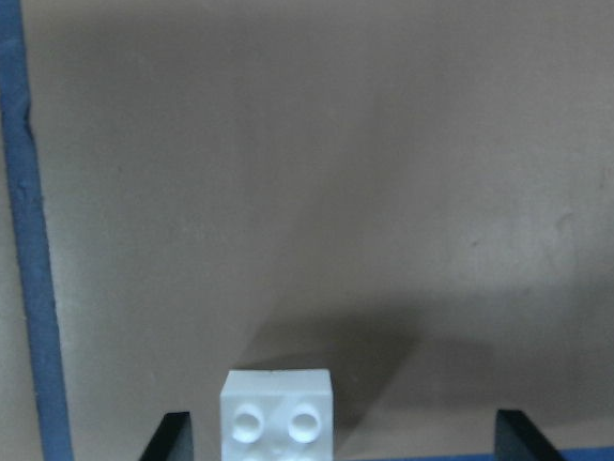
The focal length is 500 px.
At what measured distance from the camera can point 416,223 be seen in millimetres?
159

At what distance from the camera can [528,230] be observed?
0.159 metres

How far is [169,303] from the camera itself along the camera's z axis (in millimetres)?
161

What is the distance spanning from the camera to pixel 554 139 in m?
0.157

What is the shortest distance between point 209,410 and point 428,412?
73 millimetres

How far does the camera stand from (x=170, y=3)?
15.4cm

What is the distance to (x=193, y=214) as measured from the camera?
0.522 ft

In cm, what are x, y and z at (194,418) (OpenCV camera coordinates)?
(-3.8, 6.3, 16.4)

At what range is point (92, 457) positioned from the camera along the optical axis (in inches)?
6.51

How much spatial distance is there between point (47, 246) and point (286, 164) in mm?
82

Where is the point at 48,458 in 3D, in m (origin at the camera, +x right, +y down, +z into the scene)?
(-0.087, 0.077, 0.166)

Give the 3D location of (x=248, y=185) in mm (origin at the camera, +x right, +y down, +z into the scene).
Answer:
(-19, -14, 158)

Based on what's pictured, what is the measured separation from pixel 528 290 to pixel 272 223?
0.282 ft

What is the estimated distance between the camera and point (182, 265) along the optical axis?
0.160 m

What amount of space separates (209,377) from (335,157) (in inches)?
3.26

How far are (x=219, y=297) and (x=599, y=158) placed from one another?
129 millimetres

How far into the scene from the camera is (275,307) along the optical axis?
16.1cm

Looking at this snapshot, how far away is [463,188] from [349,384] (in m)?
0.074
